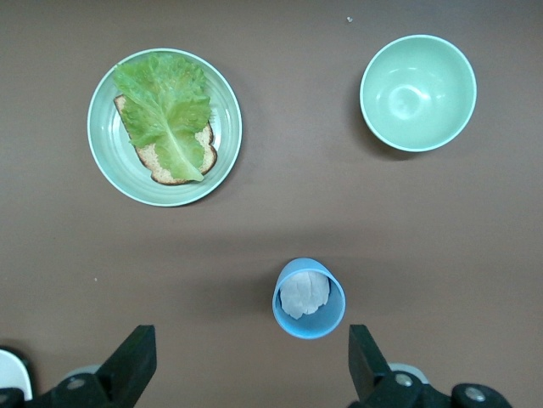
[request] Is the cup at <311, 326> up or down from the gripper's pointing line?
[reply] down
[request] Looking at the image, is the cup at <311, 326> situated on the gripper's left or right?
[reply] right
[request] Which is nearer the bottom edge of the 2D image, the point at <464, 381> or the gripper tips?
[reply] the point at <464, 381>
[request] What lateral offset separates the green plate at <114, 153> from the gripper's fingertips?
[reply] left by 202 mm
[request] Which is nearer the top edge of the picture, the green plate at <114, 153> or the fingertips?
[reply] the green plate at <114, 153>
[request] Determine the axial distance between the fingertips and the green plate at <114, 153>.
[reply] 279 mm
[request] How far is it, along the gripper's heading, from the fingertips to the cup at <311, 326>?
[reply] 210 mm
